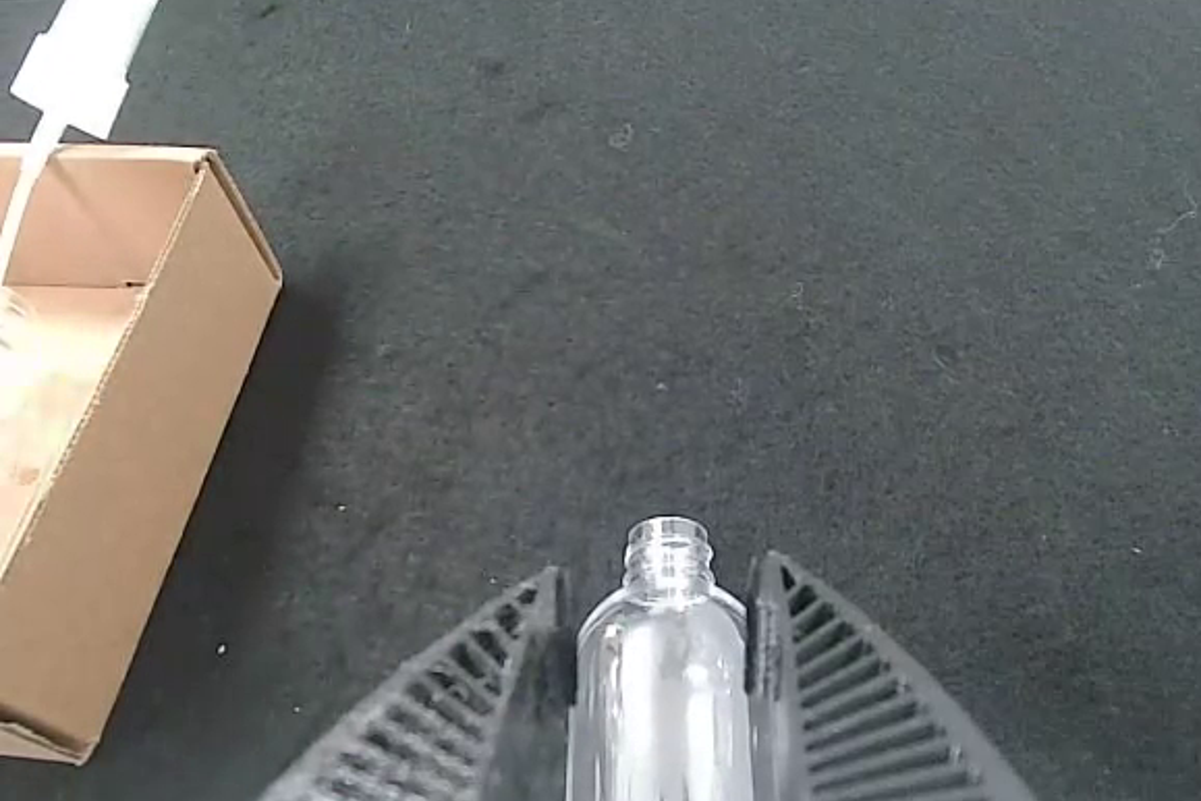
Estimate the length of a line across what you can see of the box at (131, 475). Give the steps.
Physical size ≈ 14.2 cm
Endpoints: (117, 696), (153, 145)
Size in the image = sqrt((153 - 117)^2 + (696 - 145)^2) = 552 px
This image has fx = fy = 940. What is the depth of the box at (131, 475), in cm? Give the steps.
Depth = focal length * physical size / size in the image = 940 * 14.2 / 552 = 24.2 cm
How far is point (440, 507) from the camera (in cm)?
25.5
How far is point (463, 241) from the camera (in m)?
0.308
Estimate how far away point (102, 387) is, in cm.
22.2
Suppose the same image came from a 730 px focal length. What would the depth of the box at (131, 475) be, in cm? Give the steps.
Depth = focal length * physical size / size in the image = 730 * 14.2 / 552 = 18.8 cm
